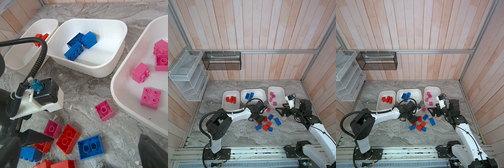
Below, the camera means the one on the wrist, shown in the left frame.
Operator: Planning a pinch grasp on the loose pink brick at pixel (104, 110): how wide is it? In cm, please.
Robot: 3.2
